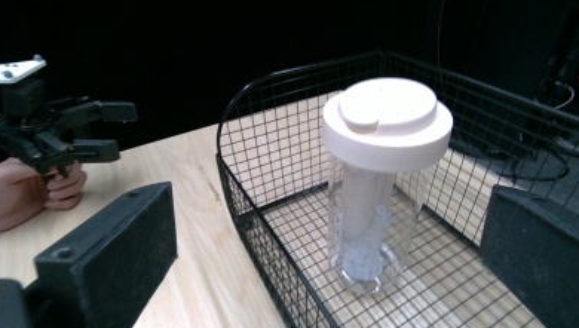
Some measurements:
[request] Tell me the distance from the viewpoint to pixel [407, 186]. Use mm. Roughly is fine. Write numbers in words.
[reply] Two hundred ten millimetres
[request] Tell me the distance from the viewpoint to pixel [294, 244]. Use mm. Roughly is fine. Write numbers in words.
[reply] Three hundred fifty millimetres
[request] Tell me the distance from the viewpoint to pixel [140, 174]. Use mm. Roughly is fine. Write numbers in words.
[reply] Four hundred seventy-three millimetres
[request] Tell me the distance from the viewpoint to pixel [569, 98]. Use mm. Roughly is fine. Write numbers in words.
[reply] One thousand five hundred sixteen millimetres
